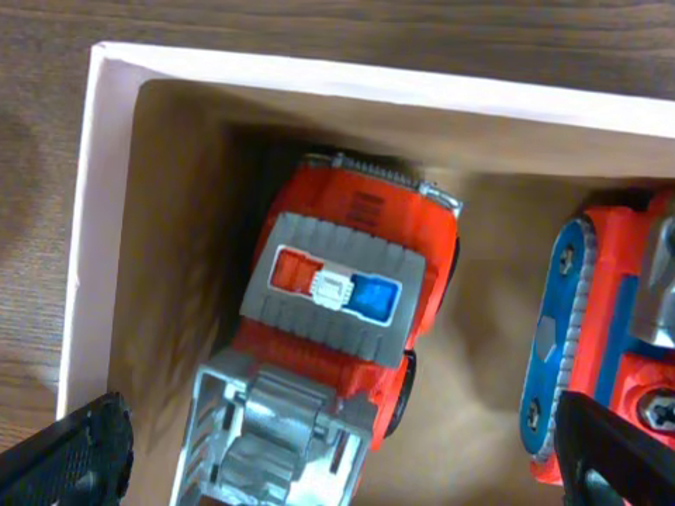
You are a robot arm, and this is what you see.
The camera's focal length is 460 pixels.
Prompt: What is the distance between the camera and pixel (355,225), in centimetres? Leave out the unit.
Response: 13.0

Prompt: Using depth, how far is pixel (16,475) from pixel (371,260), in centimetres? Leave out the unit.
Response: 8.4

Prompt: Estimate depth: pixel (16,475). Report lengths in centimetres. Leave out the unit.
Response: 6.1

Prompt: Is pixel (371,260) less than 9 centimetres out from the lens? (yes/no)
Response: no

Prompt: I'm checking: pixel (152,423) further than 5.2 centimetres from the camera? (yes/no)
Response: yes

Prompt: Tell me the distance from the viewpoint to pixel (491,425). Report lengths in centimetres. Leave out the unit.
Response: 18.0

